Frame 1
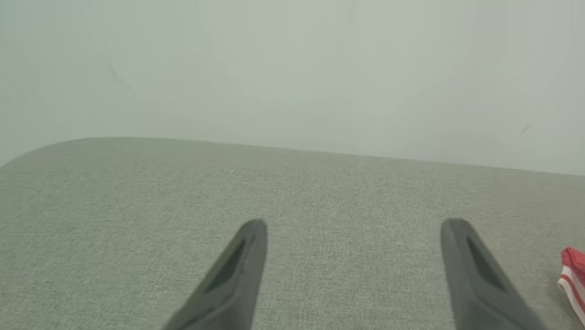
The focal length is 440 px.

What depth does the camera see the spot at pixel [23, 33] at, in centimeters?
64.1 centimetres
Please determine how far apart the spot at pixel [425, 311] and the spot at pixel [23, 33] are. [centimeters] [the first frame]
64.8 centimetres
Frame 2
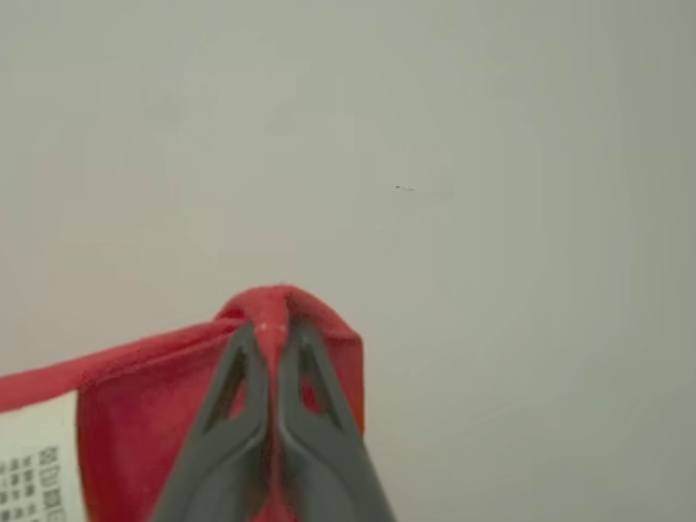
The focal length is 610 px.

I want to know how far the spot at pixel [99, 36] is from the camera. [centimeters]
27.7 centimetres
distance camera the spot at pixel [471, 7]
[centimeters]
29.0 centimetres
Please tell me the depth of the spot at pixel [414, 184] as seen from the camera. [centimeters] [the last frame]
28.2 centimetres
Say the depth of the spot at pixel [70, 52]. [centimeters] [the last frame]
27.3 centimetres
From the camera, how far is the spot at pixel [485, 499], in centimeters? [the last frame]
27.1 centimetres
